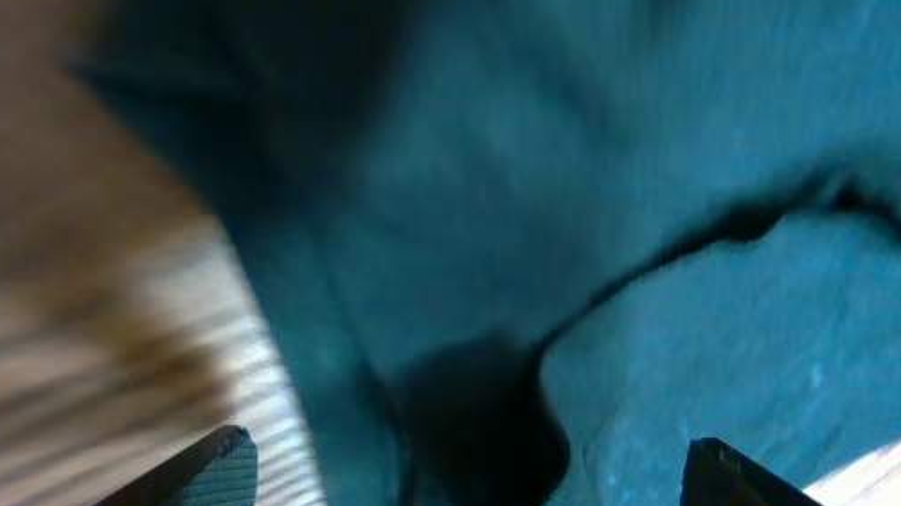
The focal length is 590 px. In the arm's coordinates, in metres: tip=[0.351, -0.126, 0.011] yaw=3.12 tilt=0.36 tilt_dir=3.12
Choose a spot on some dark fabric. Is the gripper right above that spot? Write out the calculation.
Dark fabric: pixel (477, 114)
Where the gripper would land: (431, 382)
Error right in the picture: about 0.008 m
Error up in the picture: about 0.051 m
Picture right, in the arm's axes = (cos(yaw), sin(yaw)) = (cos(3.12), sin(3.12)) = (-1.000, 0.022)
Picture up, in the arm's axes = (-sin(yaw), cos(yaw)) = (-0.022, -1.000)
Move = error right * picture right + error up * picture up = 0.008 * (-1.000, 0.022) + 0.051 * (-0.022, -1.000) = (-0.009, -0.051) m
Target = tip + move = (0.351, -0.126) + (-0.009, -0.051) = (0.342, -0.177) m
Length of the move = sqrt((-0.009)^2 + (-0.051)^2) = 0.052 m
Lined up (within 0.02 m)? 0.052 >= 0.02, so no
